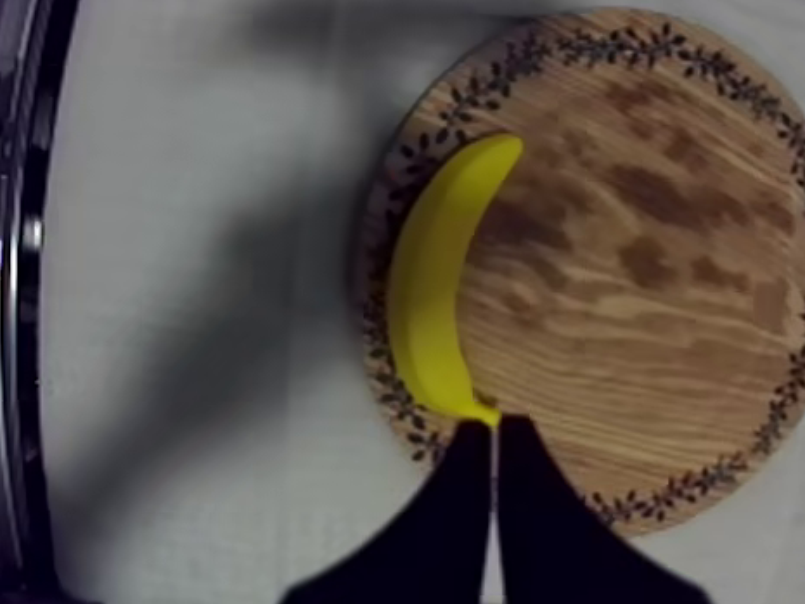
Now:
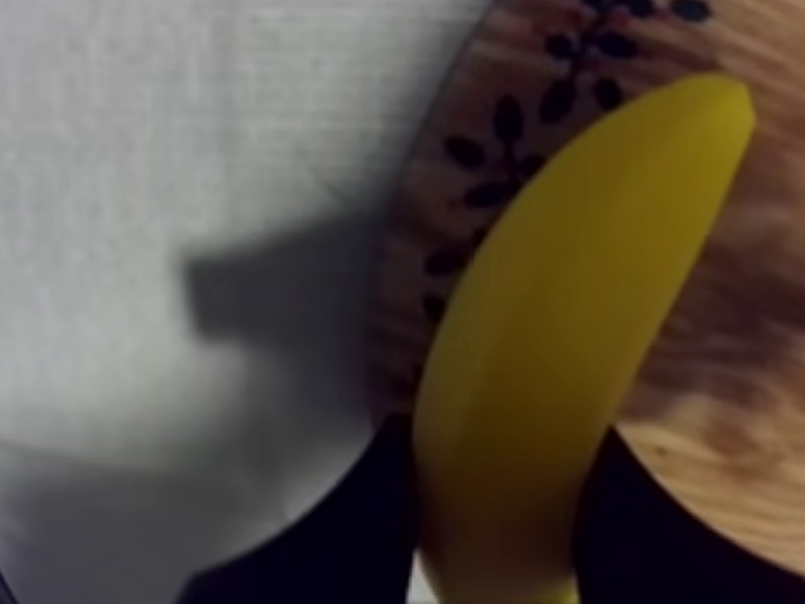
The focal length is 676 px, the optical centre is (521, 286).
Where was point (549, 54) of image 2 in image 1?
[440, 118]
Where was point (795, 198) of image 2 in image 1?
[536, 184]
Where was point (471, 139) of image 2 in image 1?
[410, 147]
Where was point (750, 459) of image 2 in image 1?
[527, 315]
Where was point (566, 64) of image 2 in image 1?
[445, 122]
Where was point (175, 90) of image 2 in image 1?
[285, 117]
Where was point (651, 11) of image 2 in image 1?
[478, 105]
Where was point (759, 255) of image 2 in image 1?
[521, 208]
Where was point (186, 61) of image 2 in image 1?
[293, 105]
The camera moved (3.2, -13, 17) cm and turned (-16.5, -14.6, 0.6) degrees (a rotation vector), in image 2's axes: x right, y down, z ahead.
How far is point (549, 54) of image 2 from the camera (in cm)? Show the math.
Same point in image 1: (440, 118)
Lens distortion: too large to triangulate
Depth by eye ≈ 11.5 cm
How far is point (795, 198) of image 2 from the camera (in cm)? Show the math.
Same point in image 1: (536, 184)
Lens distortion: too large to triangulate
Depth by eye ≈ 13.5 cm
